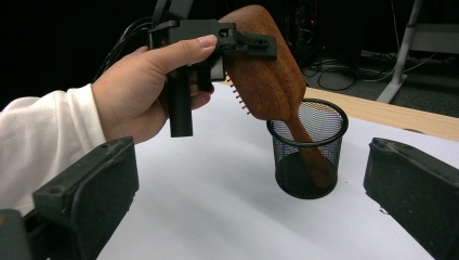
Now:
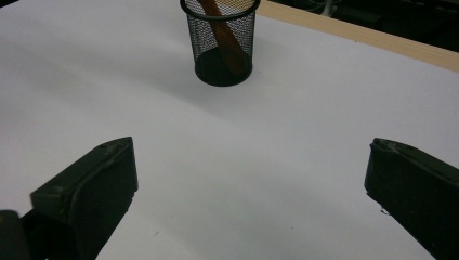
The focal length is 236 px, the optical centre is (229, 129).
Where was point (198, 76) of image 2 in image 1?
[280, 186]
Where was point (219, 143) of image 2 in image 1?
out of view
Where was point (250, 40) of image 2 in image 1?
[336, 156]
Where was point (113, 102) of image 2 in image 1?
[198, 211]
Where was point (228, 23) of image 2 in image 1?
[317, 147]
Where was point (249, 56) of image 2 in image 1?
[335, 168]
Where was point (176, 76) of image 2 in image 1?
[257, 184]
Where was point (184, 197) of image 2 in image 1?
out of view
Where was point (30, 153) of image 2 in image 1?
out of view
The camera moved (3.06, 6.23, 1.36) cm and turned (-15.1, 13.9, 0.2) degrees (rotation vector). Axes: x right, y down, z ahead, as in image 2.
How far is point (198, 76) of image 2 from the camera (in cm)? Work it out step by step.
In image 1: (280, 186)
Lens distortion: small
Corrected for the turn = (280, 186) rotated by (15.1, -13.9, -0.2) degrees = (221, 122)
Shift in y = 122 − 76 = 46 px
Pixels from centre = 122 − 129 = -7 px
Depth = (focal length × move down − pixels from centre × move ahead) / shift = (236 × 6.23 − (-7) × 1.36) / 46 = (1470.28 − (-9.52)) / 46 = 1479.8 / 46 = 32.2 cm
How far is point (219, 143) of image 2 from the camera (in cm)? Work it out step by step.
In image 1: out of view, so can't triangulate
Estimated depth ≈ 26.4 cm
